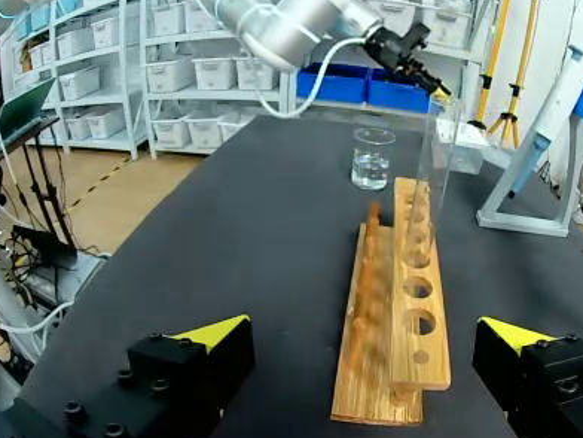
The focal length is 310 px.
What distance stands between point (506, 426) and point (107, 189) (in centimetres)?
248.3

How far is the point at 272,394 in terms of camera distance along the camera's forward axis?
22.5 centimetres

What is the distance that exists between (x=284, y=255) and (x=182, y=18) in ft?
7.224

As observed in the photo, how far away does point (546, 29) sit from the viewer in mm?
1432

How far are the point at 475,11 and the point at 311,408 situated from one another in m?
2.261

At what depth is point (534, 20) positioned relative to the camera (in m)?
1.192

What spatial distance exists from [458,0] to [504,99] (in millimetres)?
1062

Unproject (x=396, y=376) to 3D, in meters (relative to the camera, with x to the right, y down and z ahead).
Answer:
(0.053, 0.086, 0.149)

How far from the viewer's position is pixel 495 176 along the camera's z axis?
52.0 cm

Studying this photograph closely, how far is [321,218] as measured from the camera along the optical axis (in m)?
0.423

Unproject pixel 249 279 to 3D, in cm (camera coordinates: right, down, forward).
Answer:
(-4.7, 6.4, 33.4)

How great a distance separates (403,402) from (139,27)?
301.6 cm

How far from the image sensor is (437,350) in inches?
6.20

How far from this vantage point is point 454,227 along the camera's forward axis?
39.5 centimetres

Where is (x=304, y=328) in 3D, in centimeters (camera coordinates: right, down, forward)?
(0.9, 10.1, 27.9)

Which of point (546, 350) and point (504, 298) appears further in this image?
point (504, 298)

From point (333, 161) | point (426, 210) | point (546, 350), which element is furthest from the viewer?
point (333, 161)

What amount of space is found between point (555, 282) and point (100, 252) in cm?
187.2

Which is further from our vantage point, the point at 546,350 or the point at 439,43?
the point at 439,43

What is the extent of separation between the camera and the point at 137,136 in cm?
249.4

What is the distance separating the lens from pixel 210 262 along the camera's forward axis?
0.354m

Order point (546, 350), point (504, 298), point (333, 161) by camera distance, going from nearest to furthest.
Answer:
point (546, 350), point (504, 298), point (333, 161)

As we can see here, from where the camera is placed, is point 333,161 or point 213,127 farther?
point 213,127
